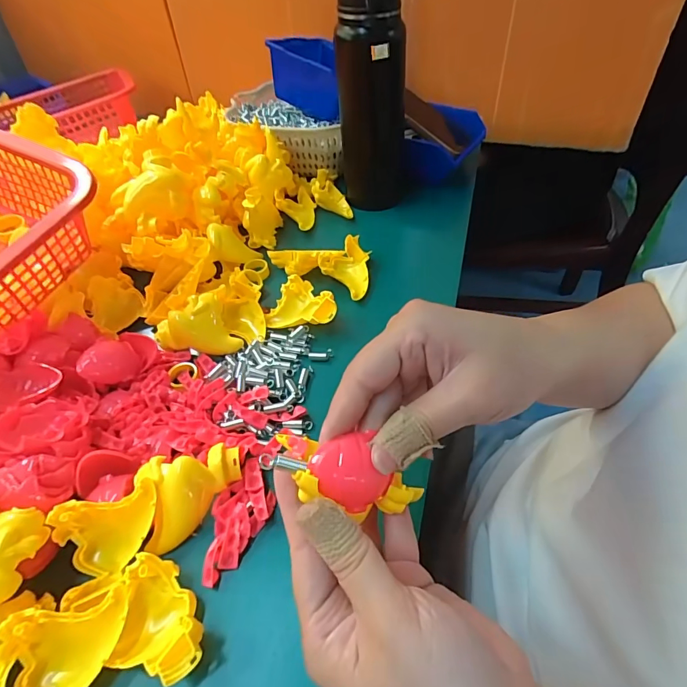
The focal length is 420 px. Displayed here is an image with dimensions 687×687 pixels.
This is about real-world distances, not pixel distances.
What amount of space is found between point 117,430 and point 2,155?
0.245 m

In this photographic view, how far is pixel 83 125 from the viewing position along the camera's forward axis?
0.559 meters

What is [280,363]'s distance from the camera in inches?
14.25

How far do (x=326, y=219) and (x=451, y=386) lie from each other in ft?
1.211

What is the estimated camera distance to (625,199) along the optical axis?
4.273ft

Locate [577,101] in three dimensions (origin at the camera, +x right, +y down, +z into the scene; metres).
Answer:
(0.321, -0.331, 0.567)

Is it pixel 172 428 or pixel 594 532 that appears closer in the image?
pixel 594 532

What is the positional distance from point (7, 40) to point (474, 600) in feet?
3.552

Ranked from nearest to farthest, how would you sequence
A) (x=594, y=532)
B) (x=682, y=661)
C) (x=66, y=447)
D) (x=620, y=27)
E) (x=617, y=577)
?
(x=682, y=661) < (x=617, y=577) < (x=594, y=532) < (x=66, y=447) < (x=620, y=27)

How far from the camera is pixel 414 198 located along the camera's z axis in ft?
1.820

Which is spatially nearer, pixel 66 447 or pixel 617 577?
pixel 617 577

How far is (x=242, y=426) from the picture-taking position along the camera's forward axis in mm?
323

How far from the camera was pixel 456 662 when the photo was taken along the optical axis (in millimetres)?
150

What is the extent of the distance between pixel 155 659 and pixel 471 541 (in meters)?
0.231

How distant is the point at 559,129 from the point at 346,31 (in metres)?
0.356

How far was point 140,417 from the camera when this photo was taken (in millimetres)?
326

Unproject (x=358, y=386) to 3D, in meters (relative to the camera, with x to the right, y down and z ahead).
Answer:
(0.008, 0.021, 0.200)

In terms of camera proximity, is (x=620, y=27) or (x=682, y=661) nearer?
(x=682, y=661)

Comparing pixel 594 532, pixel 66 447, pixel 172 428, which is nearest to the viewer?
pixel 594 532

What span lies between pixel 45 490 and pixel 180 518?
0.082 metres

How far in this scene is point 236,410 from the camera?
323 millimetres

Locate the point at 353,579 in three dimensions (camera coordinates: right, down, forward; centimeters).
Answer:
(0.5, 9.8, 17.3)

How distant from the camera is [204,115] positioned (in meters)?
0.546
